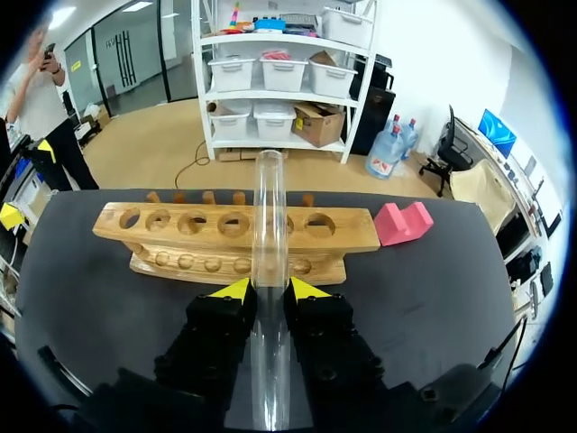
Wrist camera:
Is the point at (380,79) or is the point at (158,161) the farther one from the camera? Reply in plain English. the point at (158,161)
Is the point at (271,301) or is the point at (331,166) the farther one from the camera? Reply in plain English. the point at (331,166)
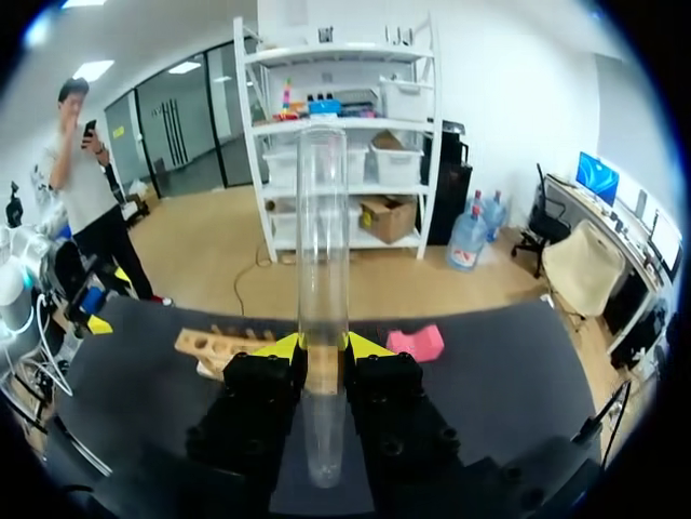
Is the point at (457,343) or is the point at (175,319) the farther one from the camera? Reply in plain English. the point at (175,319)
Is the point at (514,170) or is the point at (454,317) the farther one from the camera? Reply in plain English. the point at (514,170)
